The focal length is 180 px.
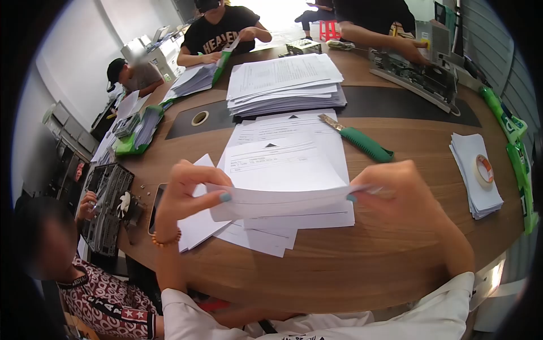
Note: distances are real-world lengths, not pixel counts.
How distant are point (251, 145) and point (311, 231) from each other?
23.0cm

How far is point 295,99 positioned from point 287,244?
0.354m

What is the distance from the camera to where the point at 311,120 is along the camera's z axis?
16.48 inches

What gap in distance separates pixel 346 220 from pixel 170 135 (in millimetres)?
866

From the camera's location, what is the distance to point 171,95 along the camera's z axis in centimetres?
71.4

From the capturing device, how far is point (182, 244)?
322 millimetres

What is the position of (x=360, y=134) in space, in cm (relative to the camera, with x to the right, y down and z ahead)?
(17.8, -8.2, 34.6)

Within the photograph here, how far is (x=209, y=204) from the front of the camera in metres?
0.169

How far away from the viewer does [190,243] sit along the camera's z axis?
32.1cm

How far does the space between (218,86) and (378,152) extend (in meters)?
0.632

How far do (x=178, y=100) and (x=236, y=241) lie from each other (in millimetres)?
677

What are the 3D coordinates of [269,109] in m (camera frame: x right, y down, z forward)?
(-0.025, -0.169, 0.453)

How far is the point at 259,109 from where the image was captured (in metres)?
0.458

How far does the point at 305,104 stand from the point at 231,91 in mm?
236

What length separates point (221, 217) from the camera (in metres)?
0.196

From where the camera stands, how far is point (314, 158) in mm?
356

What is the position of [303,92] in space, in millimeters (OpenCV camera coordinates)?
(65, -210, 428)

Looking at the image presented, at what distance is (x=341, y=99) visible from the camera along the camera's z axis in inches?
17.02
